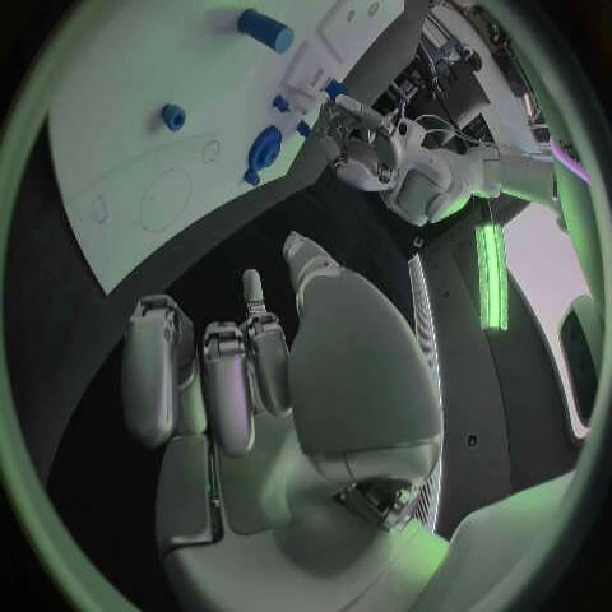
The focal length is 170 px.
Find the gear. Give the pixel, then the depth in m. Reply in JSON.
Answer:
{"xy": [265, 149], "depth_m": 0.203}

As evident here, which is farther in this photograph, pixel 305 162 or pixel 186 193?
pixel 305 162

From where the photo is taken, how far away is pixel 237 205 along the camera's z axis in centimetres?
30.2

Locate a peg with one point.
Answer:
[172,117]

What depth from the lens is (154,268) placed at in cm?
18.4

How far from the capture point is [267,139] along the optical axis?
18.9 cm

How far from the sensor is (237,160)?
0.620 ft

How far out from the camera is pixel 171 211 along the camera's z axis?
5.75 inches

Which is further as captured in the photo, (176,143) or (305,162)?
(305,162)

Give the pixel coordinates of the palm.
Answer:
(274, 422)

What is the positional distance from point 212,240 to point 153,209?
0.185 m

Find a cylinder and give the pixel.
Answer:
[264, 28]

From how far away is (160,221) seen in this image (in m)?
0.139

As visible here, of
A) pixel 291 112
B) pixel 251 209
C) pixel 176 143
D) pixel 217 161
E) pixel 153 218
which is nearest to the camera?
pixel 176 143

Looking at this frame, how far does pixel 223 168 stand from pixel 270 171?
0.143 metres

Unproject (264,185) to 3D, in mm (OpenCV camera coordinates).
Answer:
(-80, -211, 338)

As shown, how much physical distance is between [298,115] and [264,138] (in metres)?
0.085

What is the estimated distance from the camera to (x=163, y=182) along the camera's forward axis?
112 mm

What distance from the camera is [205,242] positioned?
0.286m

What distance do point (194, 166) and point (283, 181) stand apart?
0.326m

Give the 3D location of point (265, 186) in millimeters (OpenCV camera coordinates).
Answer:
(-80, -215, 348)
